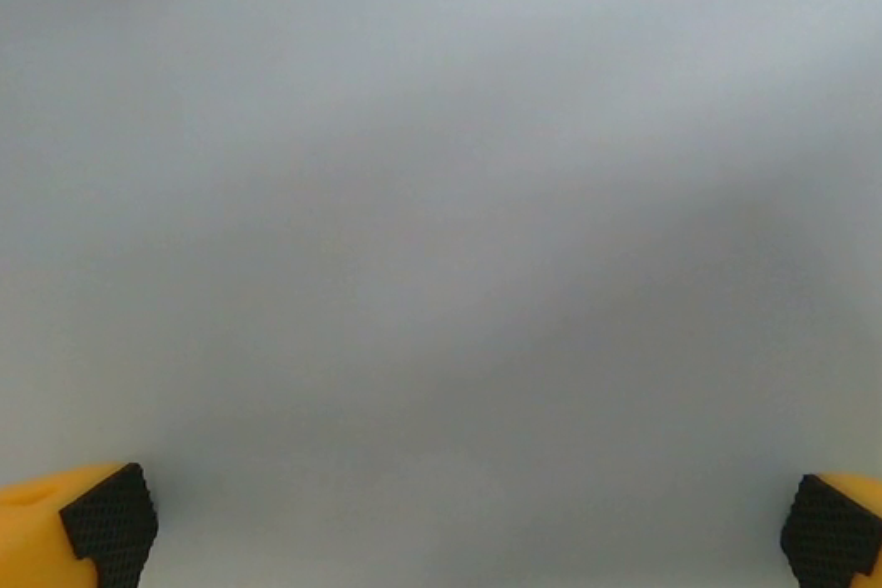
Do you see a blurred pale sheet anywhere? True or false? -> true
